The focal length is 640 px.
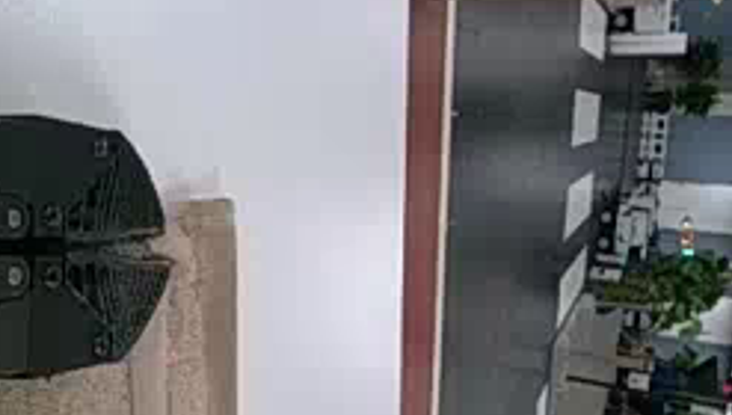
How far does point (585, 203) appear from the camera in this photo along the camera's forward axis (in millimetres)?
7514

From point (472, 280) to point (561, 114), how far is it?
101.84 inches

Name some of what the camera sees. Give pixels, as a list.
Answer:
- hem [197,413]

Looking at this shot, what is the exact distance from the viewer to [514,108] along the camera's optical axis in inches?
162.48

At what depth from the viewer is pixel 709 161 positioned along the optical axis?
507.74 inches

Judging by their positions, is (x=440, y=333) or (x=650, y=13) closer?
(x=440, y=333)

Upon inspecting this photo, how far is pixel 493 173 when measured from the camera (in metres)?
3.84

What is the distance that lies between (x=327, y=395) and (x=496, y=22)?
350.3cm

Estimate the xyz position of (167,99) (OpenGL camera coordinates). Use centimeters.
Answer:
(-6.9, 3.8, -22.9)

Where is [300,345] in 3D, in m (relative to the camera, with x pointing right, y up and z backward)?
(-0.033, -0.069, -0.319)

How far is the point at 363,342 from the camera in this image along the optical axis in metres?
0.38

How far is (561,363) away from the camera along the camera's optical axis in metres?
6.44

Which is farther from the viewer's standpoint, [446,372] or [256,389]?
[446,372]

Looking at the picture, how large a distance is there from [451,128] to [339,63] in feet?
9.21

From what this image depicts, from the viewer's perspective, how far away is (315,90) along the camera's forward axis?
313 mm

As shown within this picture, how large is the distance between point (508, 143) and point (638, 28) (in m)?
5.27

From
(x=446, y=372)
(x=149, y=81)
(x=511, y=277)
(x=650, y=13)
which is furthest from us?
(x=650, y=13)

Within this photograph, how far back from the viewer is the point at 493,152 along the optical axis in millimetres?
3796
